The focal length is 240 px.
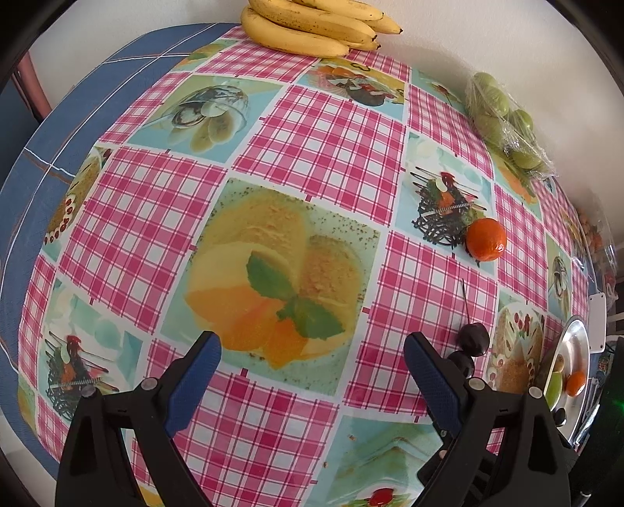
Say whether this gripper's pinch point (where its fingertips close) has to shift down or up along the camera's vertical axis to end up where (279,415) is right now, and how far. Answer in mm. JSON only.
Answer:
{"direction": "down", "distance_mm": 53}

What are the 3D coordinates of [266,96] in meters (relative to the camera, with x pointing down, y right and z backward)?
(-0.164, -0.042, -0.183)

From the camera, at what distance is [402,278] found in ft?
0.52

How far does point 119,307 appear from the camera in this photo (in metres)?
0.12

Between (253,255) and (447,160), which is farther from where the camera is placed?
(447,160)

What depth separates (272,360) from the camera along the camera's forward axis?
0.13 m

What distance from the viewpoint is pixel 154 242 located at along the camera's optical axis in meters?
0.14

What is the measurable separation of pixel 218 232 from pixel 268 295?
0.172 ft

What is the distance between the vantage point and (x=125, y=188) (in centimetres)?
14.1

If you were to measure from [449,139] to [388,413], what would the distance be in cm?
27.4

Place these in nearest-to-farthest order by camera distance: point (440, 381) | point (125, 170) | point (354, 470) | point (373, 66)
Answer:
point (440, 381)
point (354, 470)
point (125, 170)
point (373, 66)

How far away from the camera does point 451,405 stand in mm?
62

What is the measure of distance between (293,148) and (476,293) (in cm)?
19.2

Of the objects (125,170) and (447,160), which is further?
(447,160)

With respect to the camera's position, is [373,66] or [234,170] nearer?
[234,170]

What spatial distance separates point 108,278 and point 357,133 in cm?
23.1

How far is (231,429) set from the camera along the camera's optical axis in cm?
11.6

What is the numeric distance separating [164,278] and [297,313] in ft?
0.29

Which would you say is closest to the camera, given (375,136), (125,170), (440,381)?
(440,381)

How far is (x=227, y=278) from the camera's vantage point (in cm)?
14.0

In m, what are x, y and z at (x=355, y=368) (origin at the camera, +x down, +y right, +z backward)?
(0.062, 0.027, -0.138)

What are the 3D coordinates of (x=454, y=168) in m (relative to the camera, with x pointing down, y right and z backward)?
(-0.102, 0.147, -0.198)

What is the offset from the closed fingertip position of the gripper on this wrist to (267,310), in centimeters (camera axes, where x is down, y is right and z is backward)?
(-1.0, -2.5, -0.9)

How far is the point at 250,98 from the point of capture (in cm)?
18.0

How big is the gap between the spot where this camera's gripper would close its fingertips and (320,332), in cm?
1.3

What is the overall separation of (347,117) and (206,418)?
0.860ft

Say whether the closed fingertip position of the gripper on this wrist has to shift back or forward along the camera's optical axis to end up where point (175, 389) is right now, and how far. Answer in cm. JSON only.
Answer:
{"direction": "back", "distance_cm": 6.5}
